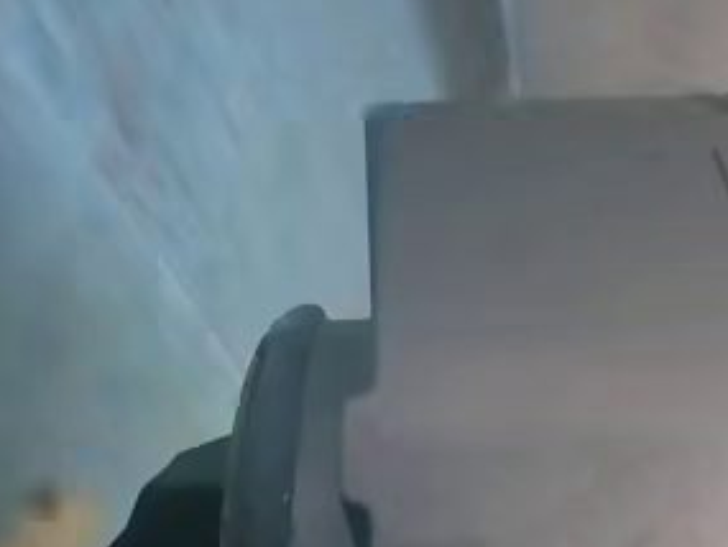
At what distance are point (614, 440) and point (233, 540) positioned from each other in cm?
2.7

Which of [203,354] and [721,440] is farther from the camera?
[203,354]

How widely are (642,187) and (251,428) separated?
3.4 centimetres

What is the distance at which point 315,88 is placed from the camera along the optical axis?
0.294 meters

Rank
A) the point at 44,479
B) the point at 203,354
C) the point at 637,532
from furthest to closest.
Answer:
1. the point at 203,354
2. the point at 44,479
3. the point at 637,532

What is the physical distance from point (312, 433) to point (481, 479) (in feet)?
0.056

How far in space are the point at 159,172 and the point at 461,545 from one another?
0.468 feet

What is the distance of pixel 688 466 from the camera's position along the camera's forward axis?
0.060 metres

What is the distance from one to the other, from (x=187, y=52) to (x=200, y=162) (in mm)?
21

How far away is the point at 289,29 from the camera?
27.4cm

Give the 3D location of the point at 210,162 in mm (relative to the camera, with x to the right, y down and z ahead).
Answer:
(-31, -22, 213)

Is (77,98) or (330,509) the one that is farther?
(77,98)

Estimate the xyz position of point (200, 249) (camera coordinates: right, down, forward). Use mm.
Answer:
(-32, -4, 205)

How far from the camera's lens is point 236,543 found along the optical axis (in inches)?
2.68

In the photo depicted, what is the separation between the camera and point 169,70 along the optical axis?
197 mm

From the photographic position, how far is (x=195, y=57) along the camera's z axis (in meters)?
0.210

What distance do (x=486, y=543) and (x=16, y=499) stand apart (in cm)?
9.5

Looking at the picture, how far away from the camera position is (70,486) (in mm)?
149

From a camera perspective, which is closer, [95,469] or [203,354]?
[95,469]

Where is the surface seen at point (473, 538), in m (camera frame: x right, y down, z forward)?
(0.006, 0.016, 0.058)

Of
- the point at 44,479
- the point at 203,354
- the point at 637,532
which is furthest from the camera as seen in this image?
the point at 203,354

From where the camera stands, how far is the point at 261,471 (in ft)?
0.233

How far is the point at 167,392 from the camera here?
18.6cm
